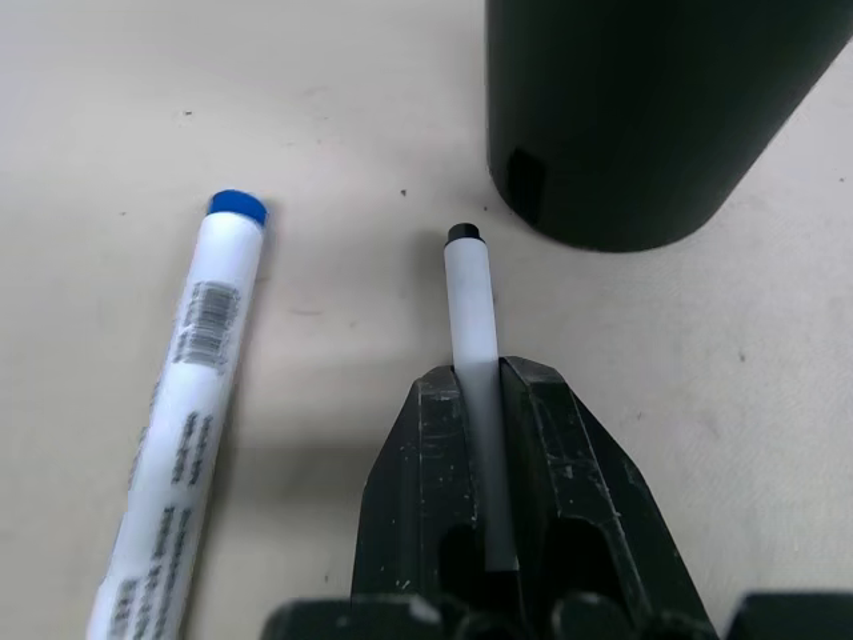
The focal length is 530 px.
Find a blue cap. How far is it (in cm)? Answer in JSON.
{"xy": [229, 200], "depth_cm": 12.2}
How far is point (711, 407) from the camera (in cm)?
10.7
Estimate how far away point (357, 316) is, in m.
0.118
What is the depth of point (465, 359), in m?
0.096
